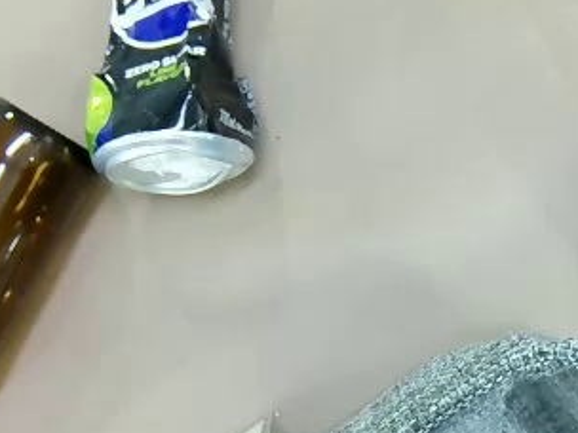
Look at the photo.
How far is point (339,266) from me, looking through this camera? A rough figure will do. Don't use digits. Twenty-five centimetres
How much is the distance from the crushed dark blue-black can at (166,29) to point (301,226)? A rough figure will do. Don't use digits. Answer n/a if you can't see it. Nine centimetres
